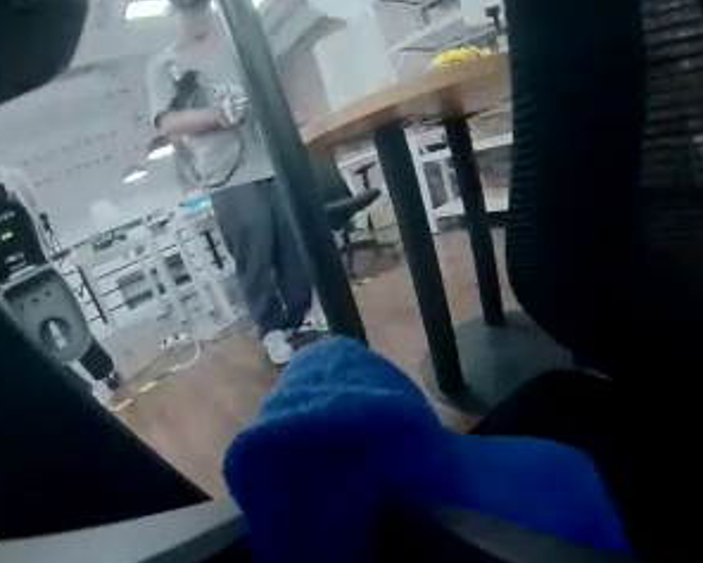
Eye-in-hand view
Which object, pixel column 400, row 466 or pixel column 400, row 348, has more distance to the camera?
Farther: pixel column 400, row 348
How far away does pixel column 414, row 454 sit from the point where this was shot?
Approximately 8.5 cm.
how much further is pixel column 497, row 374 than pixel column 295, row 478 from the cam
By about 75.4 cm.
Can you tell me which is farther away, pixel column 433, row 374 or pixel column 250, row 405?
My answer is pixel column 250, row 405.
Say how far pixel column 250, row 405 is from pixel column 295, row 478.
It comes to 118.3 cm.
Kindly provide the distance between pixel column 414, row 454 and pixel column 400, row 466.
Around 0.5 cm.
